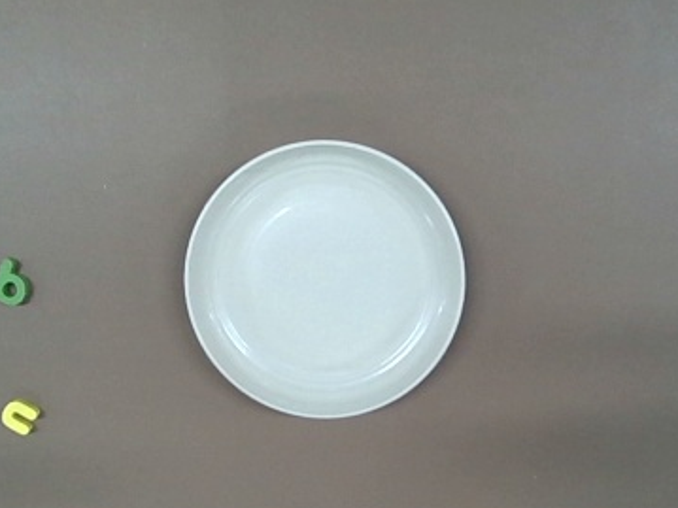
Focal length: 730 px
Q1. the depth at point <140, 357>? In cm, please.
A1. Depth: 54.9 cm.

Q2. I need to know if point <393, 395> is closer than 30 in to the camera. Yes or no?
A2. yes

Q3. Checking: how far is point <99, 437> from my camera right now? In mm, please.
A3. It's 555 mm away.

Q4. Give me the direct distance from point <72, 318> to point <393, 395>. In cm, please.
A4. Estimated: 24.8 cm.

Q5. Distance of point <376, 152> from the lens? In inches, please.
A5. It's 20.0 in away.

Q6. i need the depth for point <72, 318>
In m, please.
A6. It's 0.547 m away.

